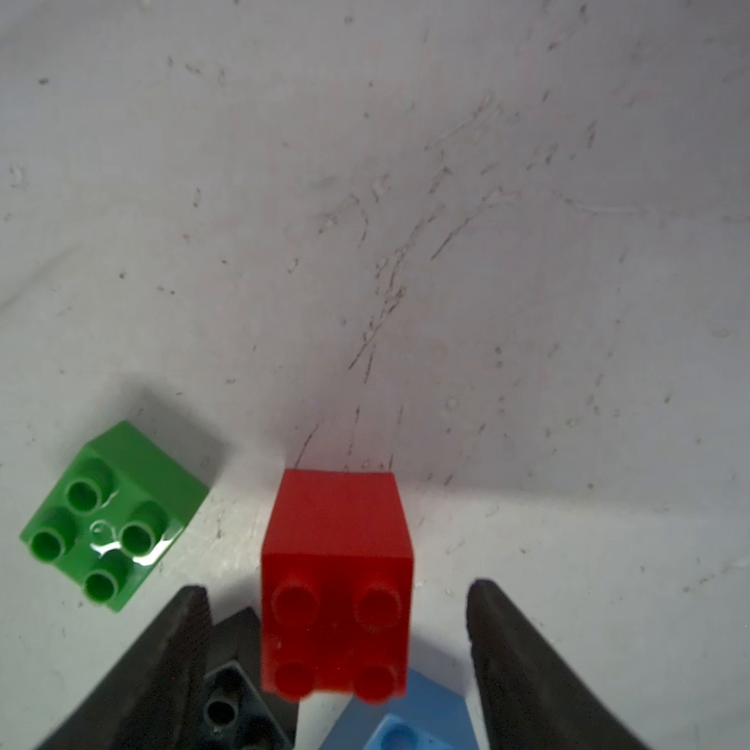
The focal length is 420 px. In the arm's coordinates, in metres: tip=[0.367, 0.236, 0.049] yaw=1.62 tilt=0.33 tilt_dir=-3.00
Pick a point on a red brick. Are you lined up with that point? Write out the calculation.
Red brick: pixel (335, 585)
Where the gripper would land: (337, 607)
Error right in the picture ≈ -0.001 m
Error up in the picture ≈ 0.009 m
Picture right, in the arm's axes = (cos(yaw), sin(yaw)) = (cos(1.62), sin(1.62)) = (-0.049, 0.999)
Picture up, in the arm's axes = (-sin(yaw), cos(yaw)) = (-0.999, -0.049)
Move = error right × picture right + error up × picture up = -0.001 × (-0.049, 0.999) + 0.009 × (-0.999, -0.049) = (-0.009, -0.001) m
New position = tip + move = (0.367, 0.236) + (-0.009, -0.001) = (0.358, 0.235) m
Distance to move = √((-0.009)² + (-0.001)²) = 0.009 m
Lined up (within 0.02 m)? 0.009 < 0.02, so yes
